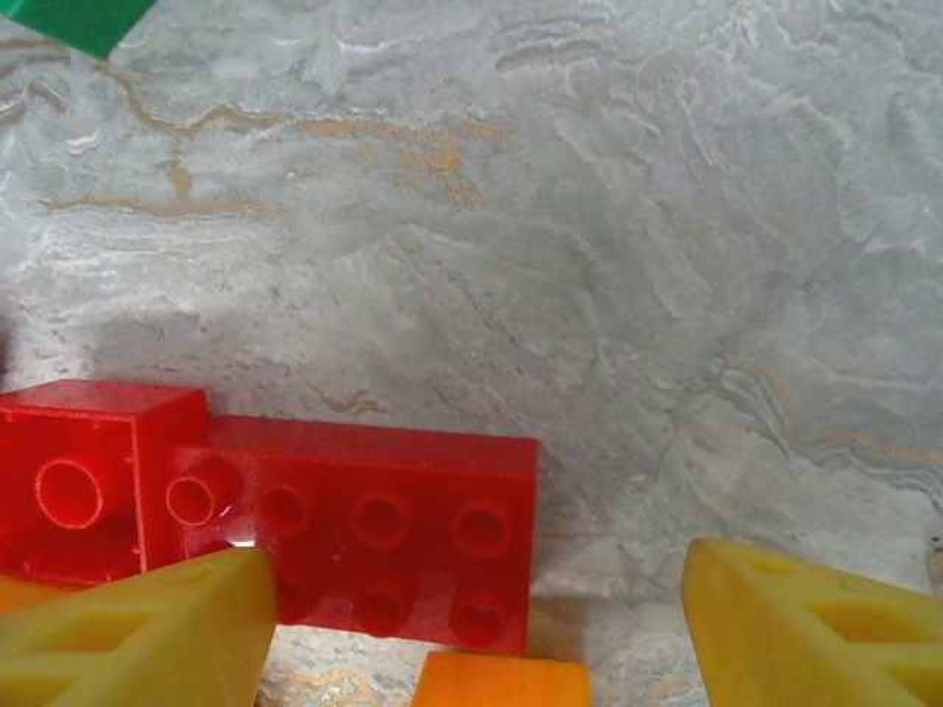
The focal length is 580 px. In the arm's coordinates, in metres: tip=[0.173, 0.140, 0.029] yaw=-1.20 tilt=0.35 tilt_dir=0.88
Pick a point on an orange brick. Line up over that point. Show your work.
Orange brick: pixel (501, 682)
Spot straight below the gripper: (481, 566)
Offset right in the picture ≈ 0.003 m
Offset up in the picture ≈ -0.026 m
Picture right, in the arm's axes = (cos(yaw), sin(yaw)) = (cos(-1.20), sin(-1.20)) = (0.362, -0.932)
Picture up, in the arm's axes = (-sin(yaw), cos(yaw)) = (0.932, 0.362)
Move = offset right × picture right + offset up × picture up = 0.003 × (0.362, -0.932) + (-0.026) × (0.932, 0.362) = (-0.023, -0.012) m
New position = tip + move = (0.173, 0.140) + (-0.023, -0.012) = (0.150, 0.128) m
Length of the move = √((-0.023)² + (-0.012)²) = 0.026 m
Lined up before moving (within 0.02 m)? 0.026 ≥ 0.02, so no
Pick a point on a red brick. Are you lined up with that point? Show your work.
Red brick: pixel (370, 532)
Spot straight below the gripper: (481, 566)
Offset right in the picture ≈ -0.018 m
Offset up in the picture ≈ 0.007 m
Picture right, in the arm's axes = (cos(yaw), sin(yaw)) = (cos(-1.20), sin(-1.20)) = (0.362, -0.932)
Picture up, in the arm's axes = (-sin(yaw), cos(yaw)) = (0.932, 0.362)
Move = offset right × picture right + offset up × picture up = -0.018 × (0.362, -0.932) + 0.007 × (0.932, 0.362) = (0.000, 0.019) m
New position = tip + move = (0.173, 0.140) + (0.000, 0.019) = (0.173, 0.159) m
Length of the move = √(0.000² + 0.019²) = 0.019 m
Lined up (within 0.02 m)? 0.019 < 0.02, so yes
